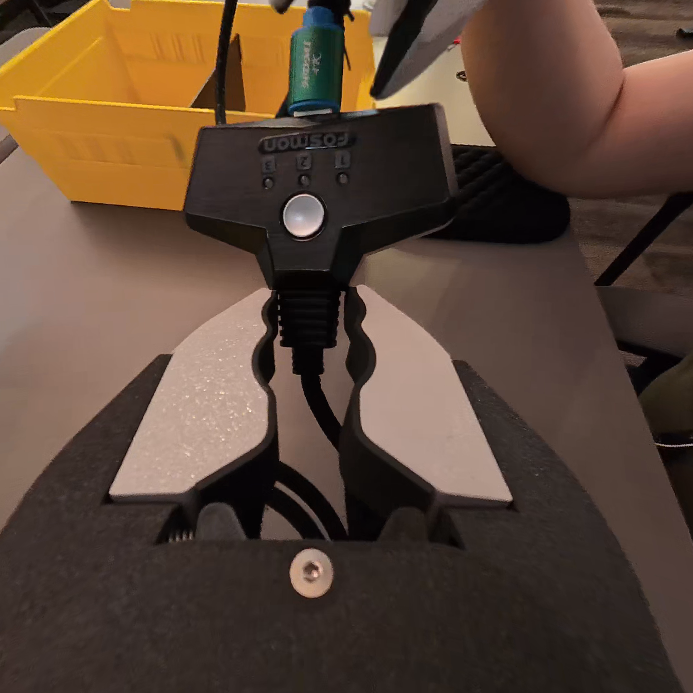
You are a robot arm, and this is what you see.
Weighing the green HDMI plug seen at (312,70) against the yellow bin seen at (107,117) for camera distance, the nearer is the green HDMI plug.
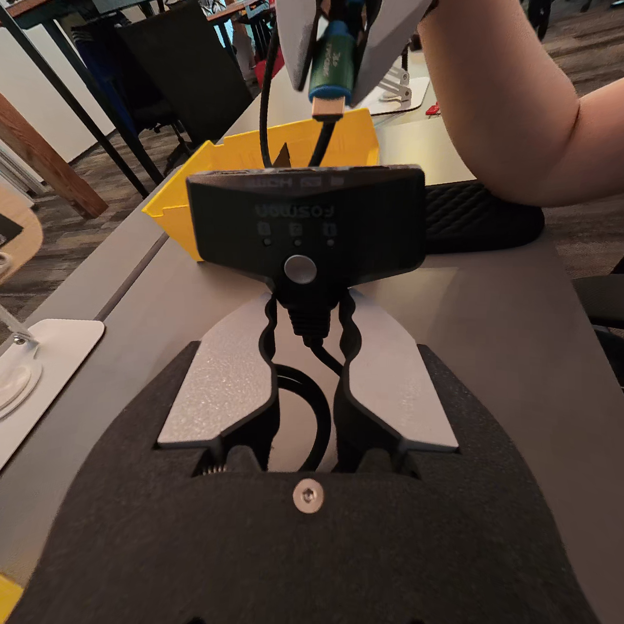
Weighing pixel (299,381) against the black HDMI switch seen at (305,223) for camera distance, the nearer is the black HDMI switch seen at (305,223).
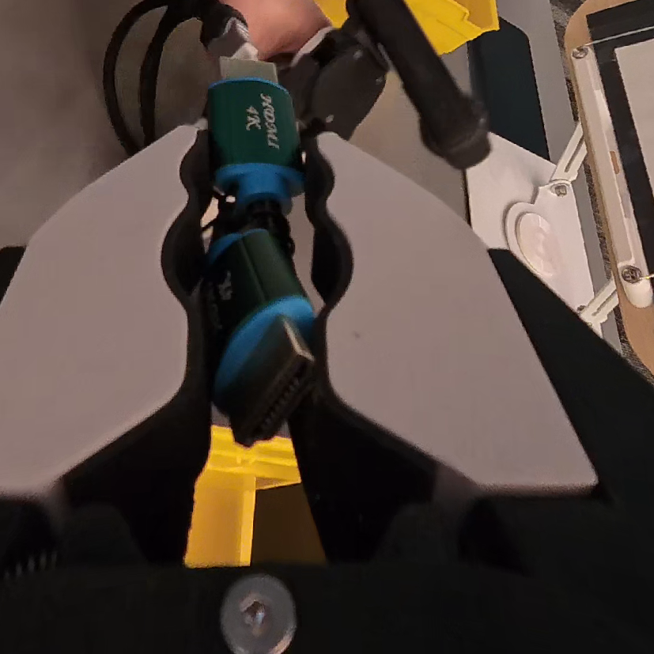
Weighing pixel (432,91) against pixel (59,493) for camera distance, the nearer is pixel (59,493).
